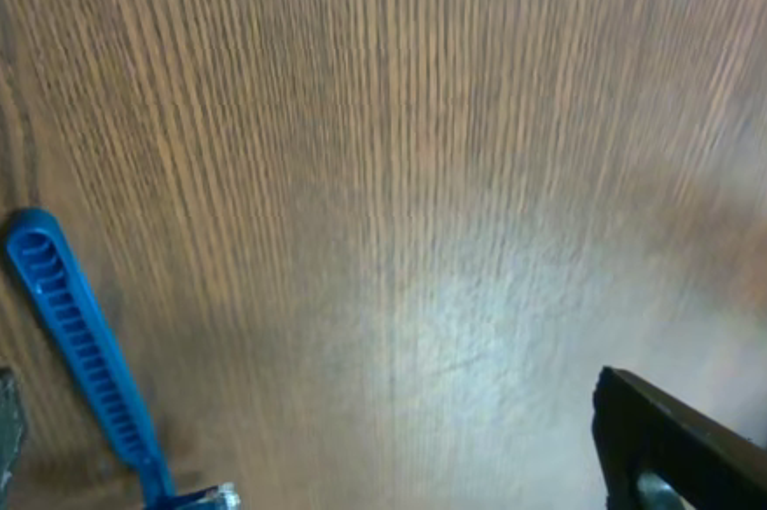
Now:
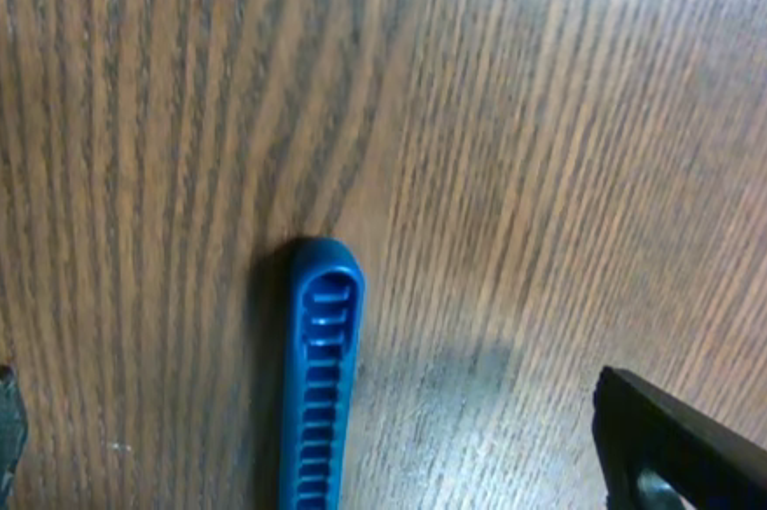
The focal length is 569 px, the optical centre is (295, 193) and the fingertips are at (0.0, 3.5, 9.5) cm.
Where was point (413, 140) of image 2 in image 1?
[66, 126]
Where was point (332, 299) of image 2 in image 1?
[36, 251]
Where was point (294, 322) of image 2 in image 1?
[18, 269]
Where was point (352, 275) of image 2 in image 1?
[45, 233]
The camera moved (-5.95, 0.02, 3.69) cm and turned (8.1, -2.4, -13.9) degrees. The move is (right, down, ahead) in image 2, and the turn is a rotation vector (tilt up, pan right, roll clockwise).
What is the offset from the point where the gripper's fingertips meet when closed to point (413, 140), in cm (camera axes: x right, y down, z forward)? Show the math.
In image 1: (66, 126)
Lens distortion: small
With the camera's turn undone = (66, 126) rotated by (-8.1, 2.4, 13.9) degrees = (108, 158)
Shift in x = 108 - 413 = -305 px
Pixels from centre = 108 - 295 = -187 px
Depth = (focal length × move right - pixels from centre × move ahead) / shift = (569 × (-5.95) - (-187) × 3.69) / (-305) = (-3385.55 - (-690.03)) / (-305) = -2695.52 / (-305) = 8.8 cm
Right of the camera = (x - centre x) × depth / focal length = (413 - 295) × 8.8 / 569 = 1.8 cm
Down from the camera = (y - centre y) × depth / focal length = (140 - 193) × 8.8 / 569 = -0.8 cm
Offset = (right, down, depth) - fingertips = (1.8, -0.8, 8.8) - (0.0, 3.5, 9.5) = (1.8, -4.3, -0.7) cm
Between the fingers? no
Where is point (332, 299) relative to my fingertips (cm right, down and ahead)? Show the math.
In image 1: (36, 251)
Lens distortion: small
With the camera's turn undone = (36, 251) rotated by (-8.1, 2.4, 13.9) degrees = (44, 270)
Shift in x = 44 - 332 = -288 px
Pixels from centre = 44 - 295 = -251 px
Depth = (focal length × move right - pixels from centre × move ahead) / shift = (569 × (-5.95) - (-251) × 3.69) / (-288) = (-3385.55 - (-926.19)) / (-288) = -2459.36 / (-288) = 8.5 cm
Right of the camera = (x - centre x) × depth / focal length = (332 - 295) × 8.5 / 569 = 0.6 cm
Down from the camera = (y - centre y) × depth / focal length = (299 - 193) × 8.5 / 569 = 1.6 cm
Offset = (right, down, depth) - fingertips = (0.6, 1.6, 8.5) - (0.0, 3.5, 9.5) = (0.6, -1.9, -1.0) cm
Between the fingers? no
